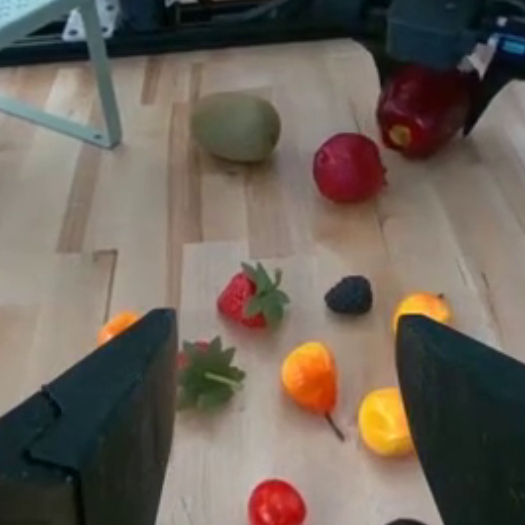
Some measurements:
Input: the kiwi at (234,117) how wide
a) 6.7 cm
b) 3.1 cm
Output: a
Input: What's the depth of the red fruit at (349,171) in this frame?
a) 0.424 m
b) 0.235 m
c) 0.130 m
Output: a
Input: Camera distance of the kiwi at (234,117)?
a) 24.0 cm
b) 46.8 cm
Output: b
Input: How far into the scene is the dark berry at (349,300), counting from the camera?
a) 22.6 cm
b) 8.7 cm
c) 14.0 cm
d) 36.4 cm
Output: d
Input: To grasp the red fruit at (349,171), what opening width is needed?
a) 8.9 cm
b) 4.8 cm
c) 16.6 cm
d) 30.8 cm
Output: b
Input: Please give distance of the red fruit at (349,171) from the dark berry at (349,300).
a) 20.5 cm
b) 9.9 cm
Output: b
